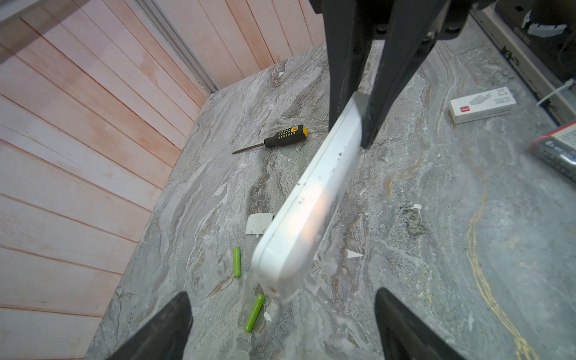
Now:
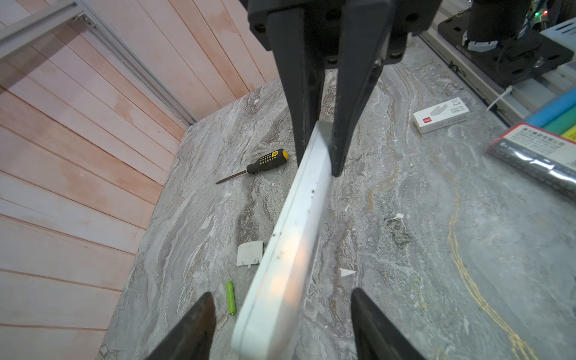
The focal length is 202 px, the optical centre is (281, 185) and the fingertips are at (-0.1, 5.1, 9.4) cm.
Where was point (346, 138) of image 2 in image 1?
[382, 109]
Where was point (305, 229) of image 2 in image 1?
[328, 184]
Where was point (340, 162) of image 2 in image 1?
[371, 134]
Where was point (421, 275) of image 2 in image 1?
[431, 267]
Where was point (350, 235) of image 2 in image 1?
[362, 219]
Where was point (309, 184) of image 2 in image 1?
[337, 147]
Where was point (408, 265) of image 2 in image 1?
[419, 256]
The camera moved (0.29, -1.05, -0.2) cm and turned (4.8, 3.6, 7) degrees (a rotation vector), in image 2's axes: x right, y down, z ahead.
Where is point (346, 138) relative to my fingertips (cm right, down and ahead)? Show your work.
Same point in image 1: (382, 109)
Lens distortion: small, but non-square pixels can throw off triangulation
Depth by eye ≈ 10.8 cm
Right of the camera = (x − centre x) × depth ÷ focal length = (346 − 281) × 10.8 ÷ 202 = 3.5 cm
Down from the camera = (y − centre y) × depth ÷ focal length = (138 − 185) × 10.8 ÷ 202 = -2.5 cm
Offset = (right, down, depth) − fingertips = (3.5, -2.5, 10.8) − (-0.1, 5.1, 9.4) = (3.6, -7.6, 1.4) cm
Between the fingers? no
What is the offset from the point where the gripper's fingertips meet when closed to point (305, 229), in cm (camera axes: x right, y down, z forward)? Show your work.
Same point in image 1: (328, 184)
Lens distortion: small, but non-square pixels can throw off triangulation
Depth by eye ≈ 8.4 cm
Right of the camera = (x − centre x) × depth ÷ focal length = (305 − 281) × 8.4 ÷ 202 = 1.0 cm
Down from the camera = (y − centre y) × depth ÷ focal length = (229 − 185) × 8.4 ÷ 202 = 1.8 cm
Offset = (right, down, depth) − fingertips = (1.0, 1.8, 8.4) − (-0.1, 5.1, 9.4) = (1.1, -3.3, -1.0) cm
Between the fingers? no
